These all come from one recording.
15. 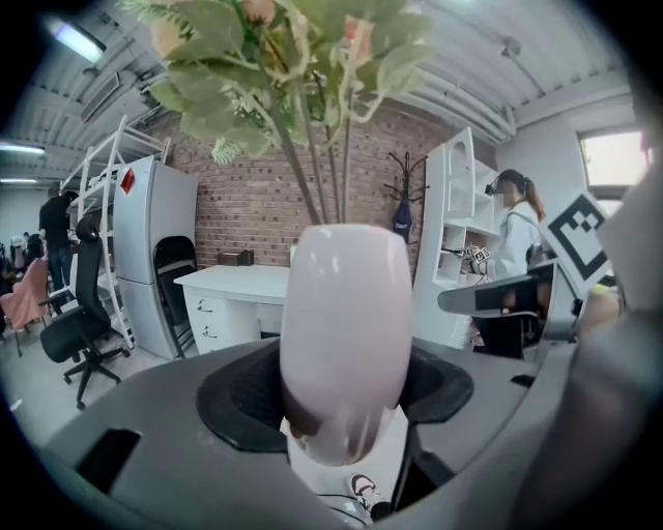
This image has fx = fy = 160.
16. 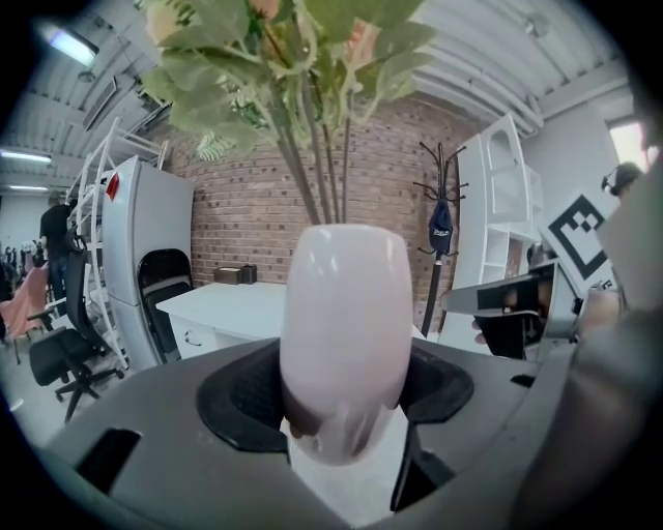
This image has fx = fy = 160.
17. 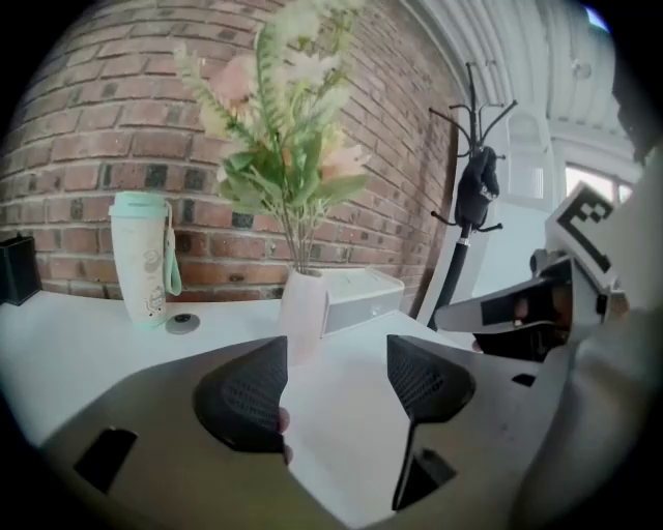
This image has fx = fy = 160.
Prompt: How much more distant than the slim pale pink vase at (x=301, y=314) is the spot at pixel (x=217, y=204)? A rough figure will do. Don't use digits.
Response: three inches

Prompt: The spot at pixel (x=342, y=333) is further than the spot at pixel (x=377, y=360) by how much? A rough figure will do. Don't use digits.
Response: two inches

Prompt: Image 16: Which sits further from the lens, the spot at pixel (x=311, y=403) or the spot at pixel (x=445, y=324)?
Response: the spot at pixel (x=445, y=324)

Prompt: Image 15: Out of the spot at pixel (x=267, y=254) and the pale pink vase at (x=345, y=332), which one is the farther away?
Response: the spot at pixel (x=267, y=254)

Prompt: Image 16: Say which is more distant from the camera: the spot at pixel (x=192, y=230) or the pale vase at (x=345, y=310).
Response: the spot at pixel (x=192, y=230)

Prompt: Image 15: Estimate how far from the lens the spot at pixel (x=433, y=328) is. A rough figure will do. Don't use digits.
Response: forty-three inches

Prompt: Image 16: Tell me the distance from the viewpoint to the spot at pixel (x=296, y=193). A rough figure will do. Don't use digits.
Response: forty inches

